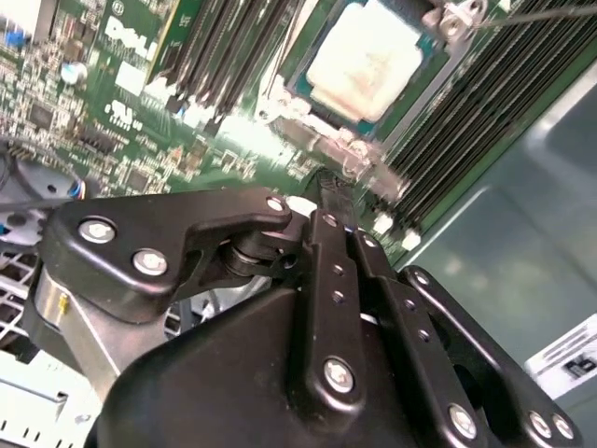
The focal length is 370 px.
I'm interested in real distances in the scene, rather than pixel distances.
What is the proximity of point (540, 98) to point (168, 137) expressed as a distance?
193 millimetres

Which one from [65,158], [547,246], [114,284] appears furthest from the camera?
[65,158]

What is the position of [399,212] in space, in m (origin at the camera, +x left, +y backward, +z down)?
(-0.058, -0.211, -0.006)

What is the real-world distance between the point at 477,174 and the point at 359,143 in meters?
0.069

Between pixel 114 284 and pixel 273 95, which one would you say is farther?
pixel 273 95

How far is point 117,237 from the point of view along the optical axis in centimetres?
7.1

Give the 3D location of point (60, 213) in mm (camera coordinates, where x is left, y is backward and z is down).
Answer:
(45, -69, -2)

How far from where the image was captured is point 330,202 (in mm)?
143

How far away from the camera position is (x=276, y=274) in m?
0.114

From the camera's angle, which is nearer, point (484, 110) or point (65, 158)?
point (484, 110)

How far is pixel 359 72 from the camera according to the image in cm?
17.3

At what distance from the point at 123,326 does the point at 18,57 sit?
0.187m

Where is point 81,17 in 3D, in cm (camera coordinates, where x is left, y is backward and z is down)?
(10.2, -17.3, -9.7)

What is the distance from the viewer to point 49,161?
213 mm

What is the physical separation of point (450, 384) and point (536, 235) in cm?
11.4

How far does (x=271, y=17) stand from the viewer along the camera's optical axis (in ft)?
0.549

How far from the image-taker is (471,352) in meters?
0.100

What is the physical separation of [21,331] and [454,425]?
0.227 m

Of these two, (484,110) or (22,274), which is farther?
(22,274)

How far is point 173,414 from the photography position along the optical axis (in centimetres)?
5.1

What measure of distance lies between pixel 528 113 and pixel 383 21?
89 mm

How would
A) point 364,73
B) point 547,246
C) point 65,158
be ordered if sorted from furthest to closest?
point 65,158 > point 364,73 > point 547,246

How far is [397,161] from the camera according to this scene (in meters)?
0.201
